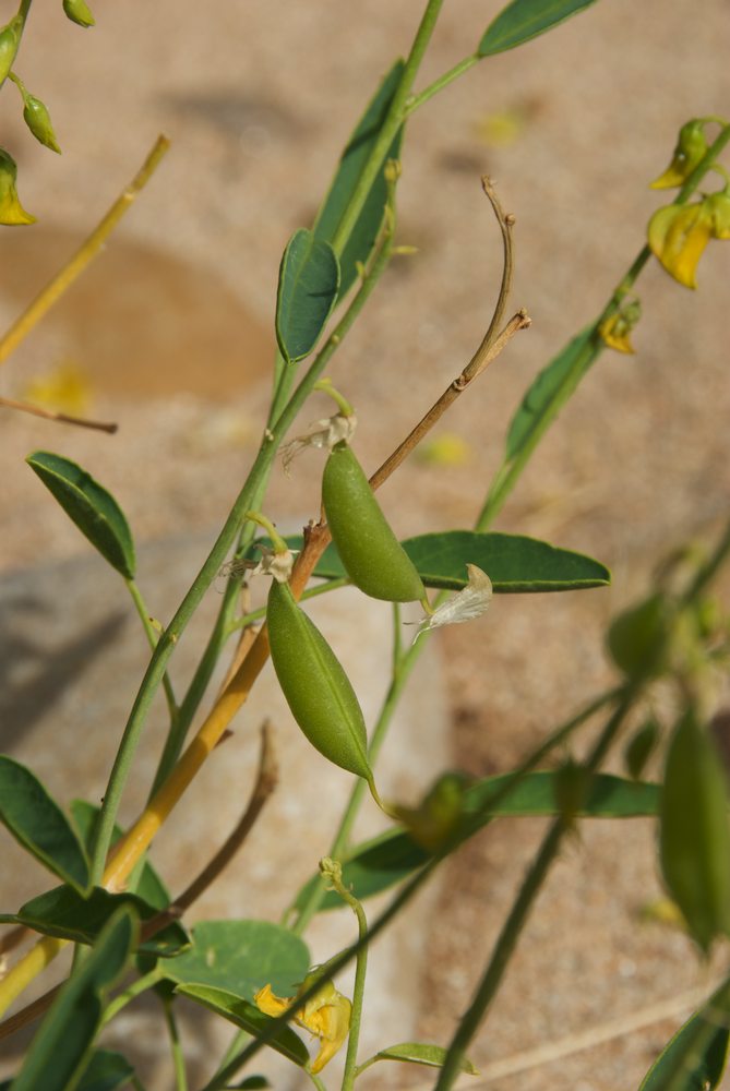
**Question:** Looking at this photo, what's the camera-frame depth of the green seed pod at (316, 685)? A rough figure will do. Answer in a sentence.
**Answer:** The range from the camera to the green seed pod at (316, 685) is 25 cm.

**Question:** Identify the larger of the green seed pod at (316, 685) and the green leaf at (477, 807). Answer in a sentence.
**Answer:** Physically, out of the green leaf at (477, 807) and the green seed pod at (316, 685), the larger is the green leaf.

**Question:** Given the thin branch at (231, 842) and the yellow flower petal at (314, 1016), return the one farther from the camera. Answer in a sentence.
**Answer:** Comparing the yellow flower petal at (314, 1016) and the thin branch at (231, 842), the more distant object is the thin branch.

